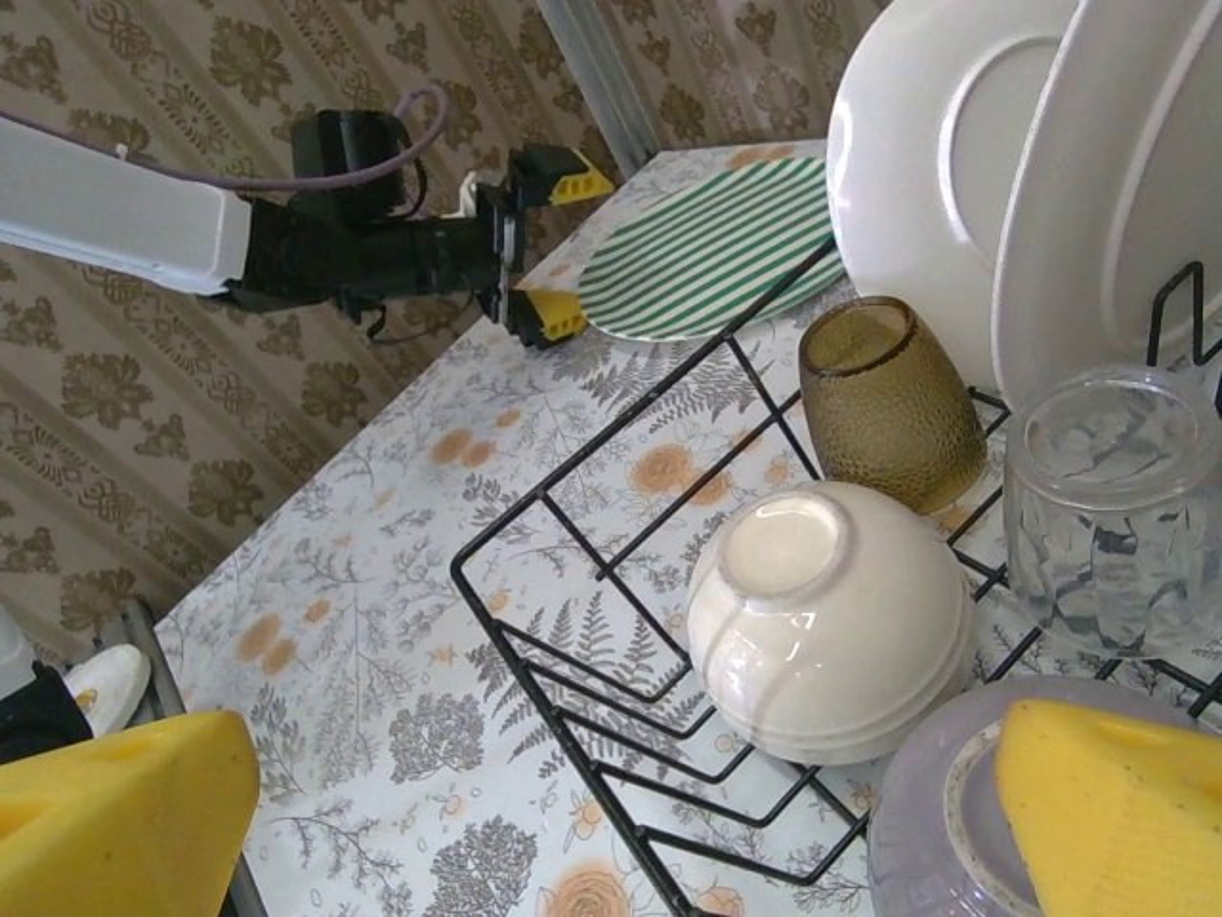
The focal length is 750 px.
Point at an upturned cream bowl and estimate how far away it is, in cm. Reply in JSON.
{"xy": [831, 619], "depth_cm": 25.1}
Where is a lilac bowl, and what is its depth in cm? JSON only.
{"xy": [936, 831], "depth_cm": 19.0}
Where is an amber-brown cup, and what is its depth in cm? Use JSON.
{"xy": [888, 402], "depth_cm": 29.7}
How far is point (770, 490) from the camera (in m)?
0.417
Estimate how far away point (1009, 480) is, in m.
0.245
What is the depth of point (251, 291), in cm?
45.4
